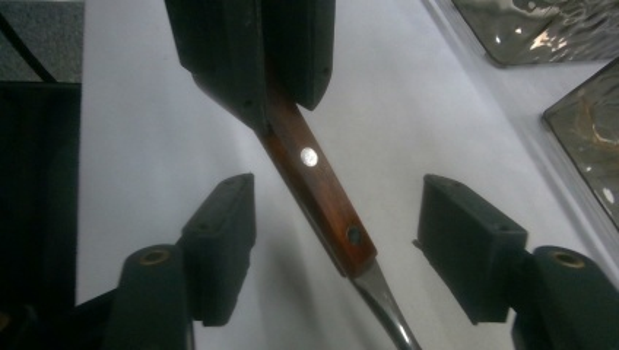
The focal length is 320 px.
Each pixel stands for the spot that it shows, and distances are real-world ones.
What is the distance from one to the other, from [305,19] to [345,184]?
8.4 cm

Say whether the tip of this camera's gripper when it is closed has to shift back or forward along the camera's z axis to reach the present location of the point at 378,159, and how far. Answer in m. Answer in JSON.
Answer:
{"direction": "forward", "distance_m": 0.046}

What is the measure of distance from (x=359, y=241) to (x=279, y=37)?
0.201 ft

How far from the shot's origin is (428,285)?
13.4cm

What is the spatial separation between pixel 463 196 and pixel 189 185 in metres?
0.102

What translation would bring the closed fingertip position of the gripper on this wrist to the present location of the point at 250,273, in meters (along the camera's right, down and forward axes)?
(-0.031, 0.031, 0.008)

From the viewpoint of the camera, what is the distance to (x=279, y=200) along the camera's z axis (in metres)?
0.136

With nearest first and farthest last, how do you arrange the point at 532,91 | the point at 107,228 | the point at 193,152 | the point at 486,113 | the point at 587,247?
the point at 107,228 < the point at 193,152 < the point at 587,247 < the point at 486,113 < the point at 532,91

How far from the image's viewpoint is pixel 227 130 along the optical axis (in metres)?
0.147

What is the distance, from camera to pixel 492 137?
18.4 cm

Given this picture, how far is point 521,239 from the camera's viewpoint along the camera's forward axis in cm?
6.6

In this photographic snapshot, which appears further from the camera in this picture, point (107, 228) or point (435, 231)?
point (107, 228)

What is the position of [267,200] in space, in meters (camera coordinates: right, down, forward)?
(-0.018, 0.011, 0.135)

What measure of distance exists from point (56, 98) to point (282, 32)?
7.57 inches

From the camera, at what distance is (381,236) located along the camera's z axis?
139 mm

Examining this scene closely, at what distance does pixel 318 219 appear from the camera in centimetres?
9.0

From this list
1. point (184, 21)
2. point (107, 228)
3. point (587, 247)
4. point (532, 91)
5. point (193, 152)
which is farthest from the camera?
point (532, 91)

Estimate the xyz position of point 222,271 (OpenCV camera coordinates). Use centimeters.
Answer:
(-1.7, 1.9, 6.2)

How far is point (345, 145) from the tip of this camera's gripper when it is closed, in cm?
5.1

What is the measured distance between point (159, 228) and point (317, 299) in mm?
66

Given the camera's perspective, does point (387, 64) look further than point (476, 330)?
Yes

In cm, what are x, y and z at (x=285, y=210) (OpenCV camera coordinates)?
(-1.0, 1.5, 13.5)

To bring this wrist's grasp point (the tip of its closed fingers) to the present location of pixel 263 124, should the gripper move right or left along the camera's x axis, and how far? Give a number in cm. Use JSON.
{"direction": "left", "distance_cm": 2.1}

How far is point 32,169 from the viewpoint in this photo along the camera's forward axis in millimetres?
175

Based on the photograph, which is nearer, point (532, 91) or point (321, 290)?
point (321, 290)

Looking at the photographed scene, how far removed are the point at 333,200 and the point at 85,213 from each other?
0.094 m

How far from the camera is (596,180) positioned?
17.5 centimetres
